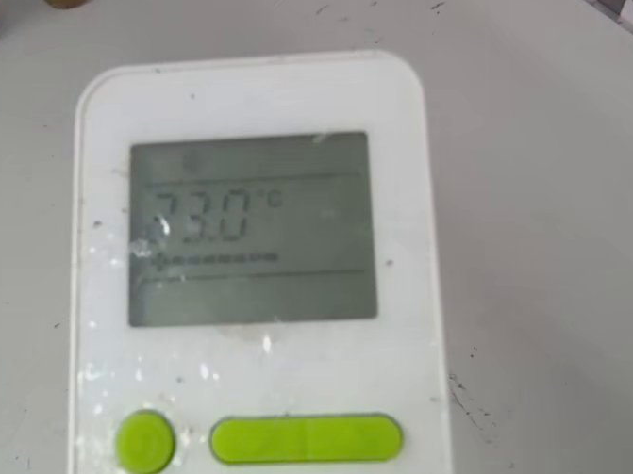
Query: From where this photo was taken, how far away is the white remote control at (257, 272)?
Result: 9.5 cm
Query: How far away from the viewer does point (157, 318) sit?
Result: 9.1 cm
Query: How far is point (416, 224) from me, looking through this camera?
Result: 10.0 cm
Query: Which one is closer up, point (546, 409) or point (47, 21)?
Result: point (546, 409)
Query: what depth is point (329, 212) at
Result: 9.8 cm
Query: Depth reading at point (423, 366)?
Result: 9.4 cm
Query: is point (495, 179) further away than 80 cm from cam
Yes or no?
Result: no
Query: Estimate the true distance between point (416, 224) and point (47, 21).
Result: 53.9 cm
